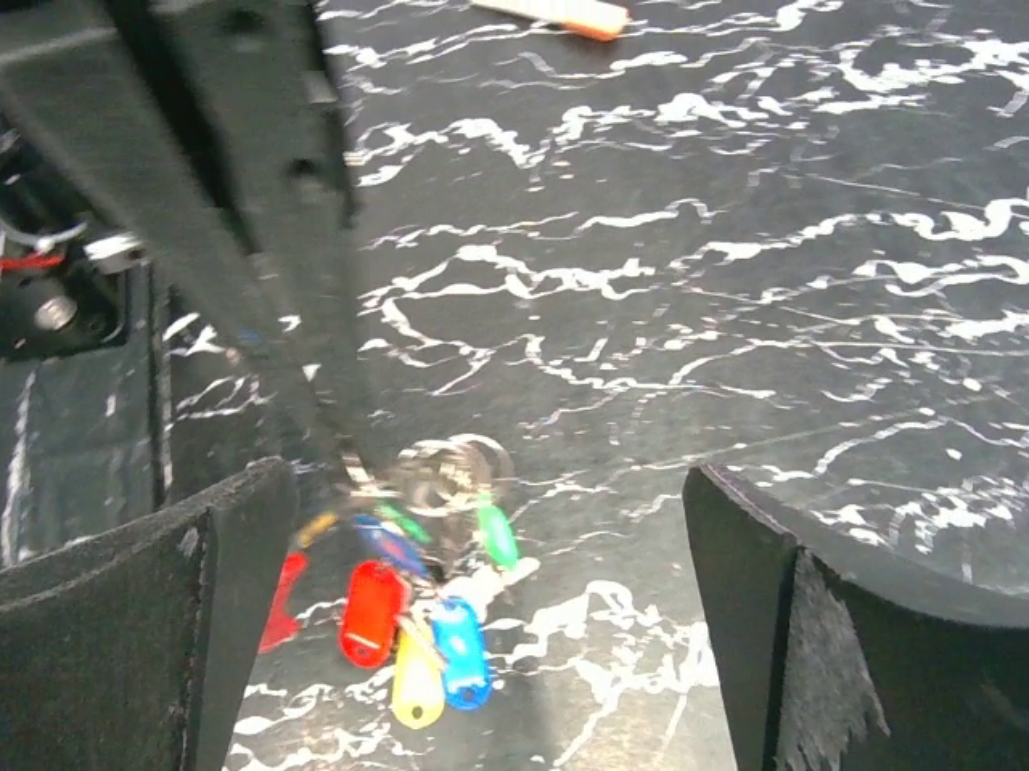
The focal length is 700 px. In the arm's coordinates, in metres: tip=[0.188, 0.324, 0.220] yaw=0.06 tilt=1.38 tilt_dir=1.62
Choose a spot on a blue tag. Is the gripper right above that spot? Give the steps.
Blue tag: pixel (473, 694)
Spot straight below the gripper: (493, 642)
Error right in the image ~ -0.008 m
Error up in the image ~ -0.025 m
Image right, in the arm's axes = (cos(yaw), sin(yaw)) = (cos(0.06), sin(0.06)) = (0.998, 0.060)
Image up, in the arm's axes = (-sin(yaw), cos(yaw)) = (-0.060, 0.998)
Move = error right * image right + error up * image up = -0.008 * (0.998, 0.060) + (-0.025) * (-0.060, 0.998) = (-0.006, -0.025) m
Goal = tip + move = (0.188, 0.324) + (-0.006, -0.025) = (0.182, 0.299) m
Distance to move = sqrt((-0.006)**2 + (-0.025)**2) = 0.026 m
Lined up (within 0.02 m)? 0.026 >= 0.02, so no
